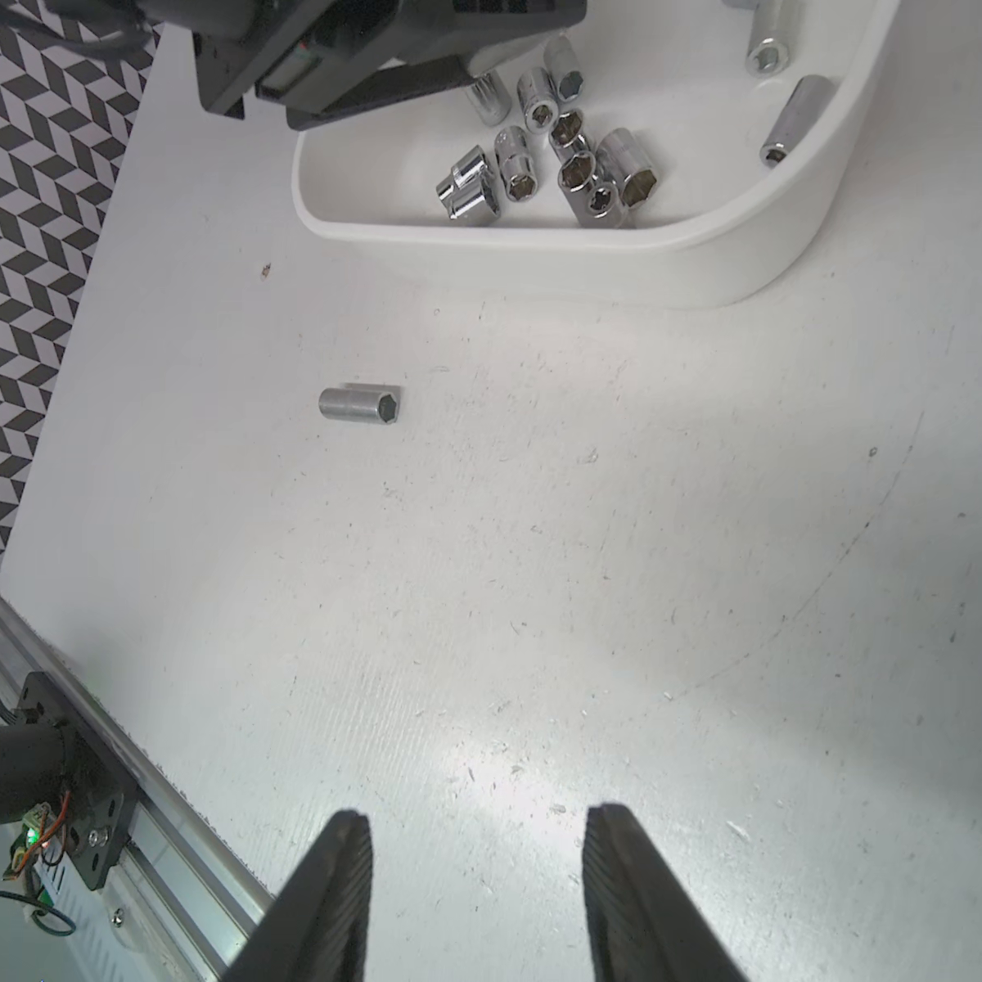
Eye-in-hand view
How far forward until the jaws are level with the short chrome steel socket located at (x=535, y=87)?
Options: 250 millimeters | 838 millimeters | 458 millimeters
250 millimeters
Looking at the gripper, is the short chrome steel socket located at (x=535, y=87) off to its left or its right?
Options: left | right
right
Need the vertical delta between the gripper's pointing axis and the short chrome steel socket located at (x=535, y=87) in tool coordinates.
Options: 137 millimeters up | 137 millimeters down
137 millimeters up
